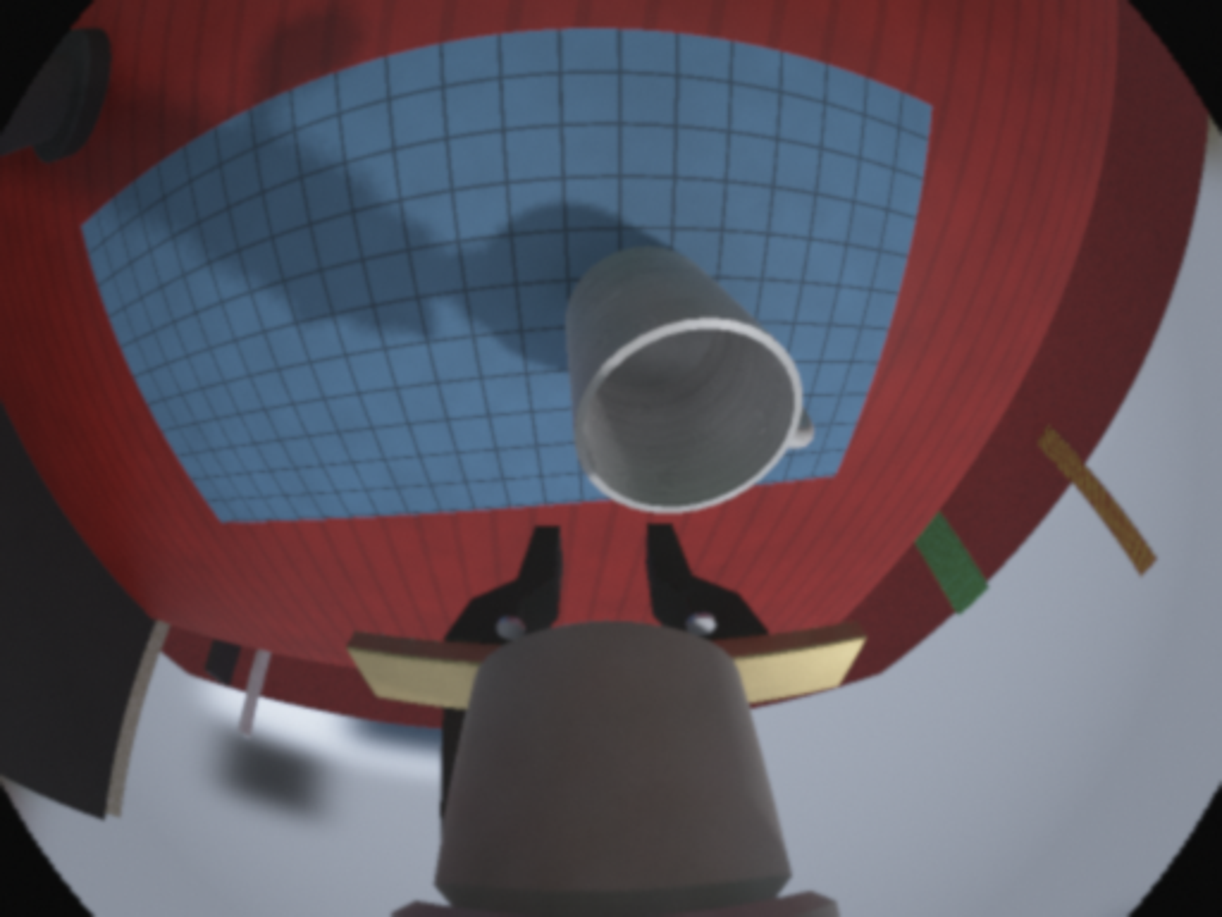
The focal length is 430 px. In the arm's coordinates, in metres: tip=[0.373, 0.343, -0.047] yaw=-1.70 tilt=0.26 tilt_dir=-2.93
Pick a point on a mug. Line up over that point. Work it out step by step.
Mug: pixel (679, 388)
Going straight down, the gripper lands at: (594, 474)
Offset right in the picture ≈ 0.053 m
Offset up in the picture ≈ -0.016 m, after correcting for the viewing angle (in raw pixels, the point is above the landing spot)
Picture right, in the arm's axes = (cos(yaw), sin(yaw)) = (cos(-1.70), sin(-1.70)) = (-0.129, -0.992)
Picture up, in the arm's axes = (-sin(yaw), cos(yaw)) = (0.992, -0.129)
Move = offset right * picture right + offset up * picture up = 0.053 * (-0.129, -0.992) + (-0.016) * (0.992, -0.129) = (-0.023, -0.051) m
Target = tip + move = (0.373, 0.343) + (-0.023, -0.051) = (0.350, 0.292) m
Distance to move = sqrt((-0.023)^2 + (-0.051)^2) = 0.056 m
Lined up before the move (within 0.02 m)? 0.056 >= 0.02, so no
